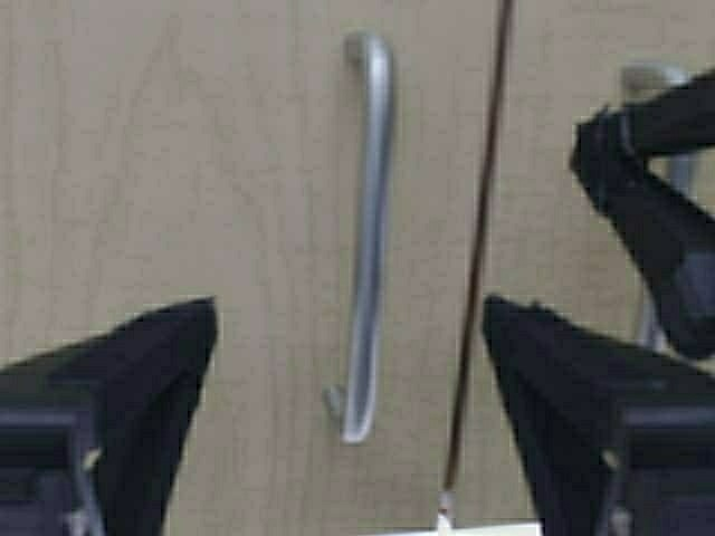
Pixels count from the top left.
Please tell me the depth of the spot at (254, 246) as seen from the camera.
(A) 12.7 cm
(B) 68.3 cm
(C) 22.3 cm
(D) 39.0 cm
(C) 22.3 cm
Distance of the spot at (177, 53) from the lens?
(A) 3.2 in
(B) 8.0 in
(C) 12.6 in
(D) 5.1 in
(B) 8.0 in
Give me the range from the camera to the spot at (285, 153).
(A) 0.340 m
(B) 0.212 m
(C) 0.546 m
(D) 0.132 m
(B) 0.212 m
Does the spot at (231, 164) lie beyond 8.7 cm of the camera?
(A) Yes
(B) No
(A) Yes
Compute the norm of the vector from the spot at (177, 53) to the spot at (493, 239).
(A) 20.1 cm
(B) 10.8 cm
(B) 10.8 cm
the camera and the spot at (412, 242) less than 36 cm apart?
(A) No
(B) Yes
(B) Yes
